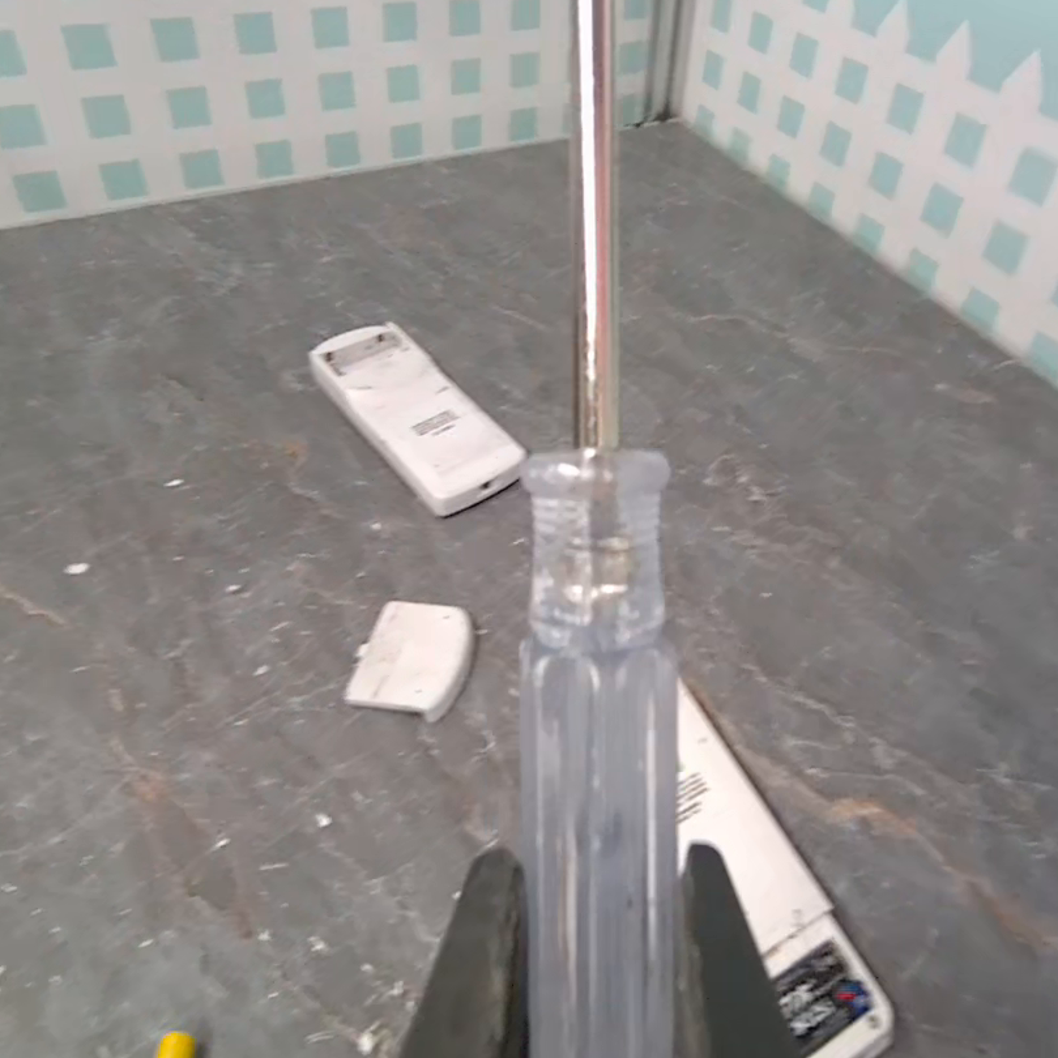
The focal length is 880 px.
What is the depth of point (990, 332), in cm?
64.5
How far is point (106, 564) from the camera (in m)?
0.402
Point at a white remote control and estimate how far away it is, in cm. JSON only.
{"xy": [427, 429], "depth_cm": 46.4}
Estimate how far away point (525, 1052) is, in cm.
7.1
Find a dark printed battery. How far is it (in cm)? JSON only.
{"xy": [827, 999], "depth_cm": 27.6}
